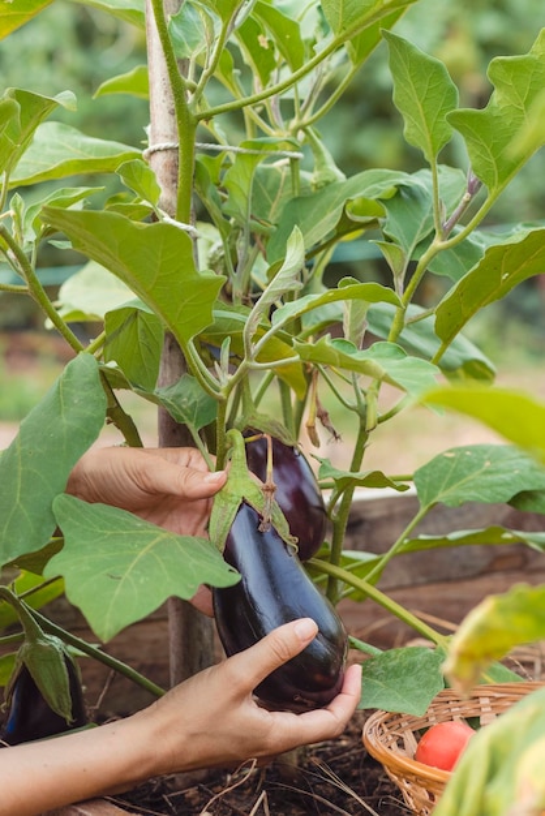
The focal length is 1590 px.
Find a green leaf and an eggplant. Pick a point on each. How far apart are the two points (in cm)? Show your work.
Green leaf: pixel (128, 565), depth ≈ 118.0 cm
Eggplant: pixel (273, 609), depth ≈ 130.4 cm
Gap in the image plane ≈ 11.8 cm
Depth gap = 130.4 - 118.0 = 12.4 cm
Total distance = sqrt(gap in the image plane^2 + depth gap^2) = sqrt(11.8^2 + 12.4^2) = 17.1 cm
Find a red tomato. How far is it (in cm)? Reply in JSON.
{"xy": [443, 744], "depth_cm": 132.8}
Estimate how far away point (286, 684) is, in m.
1.310
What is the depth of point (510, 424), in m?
0.871
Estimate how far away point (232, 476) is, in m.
1.329
